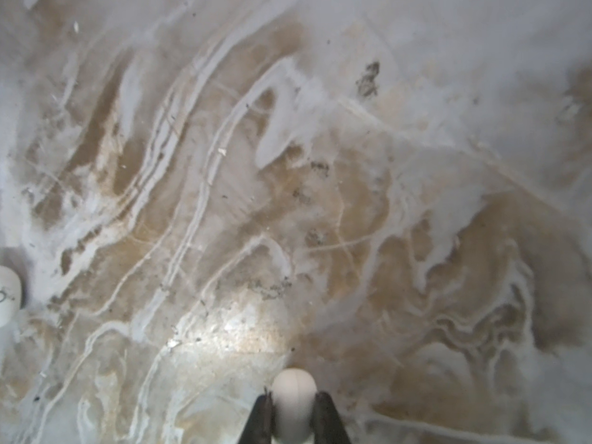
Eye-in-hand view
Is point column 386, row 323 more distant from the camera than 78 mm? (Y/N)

Y

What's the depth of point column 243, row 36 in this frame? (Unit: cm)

9.5 cm

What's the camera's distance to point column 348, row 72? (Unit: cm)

9.1 cm

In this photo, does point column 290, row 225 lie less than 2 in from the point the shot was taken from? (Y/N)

N

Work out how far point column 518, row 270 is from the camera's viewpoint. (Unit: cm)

8.9 cm

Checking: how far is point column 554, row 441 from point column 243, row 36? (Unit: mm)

143 mm

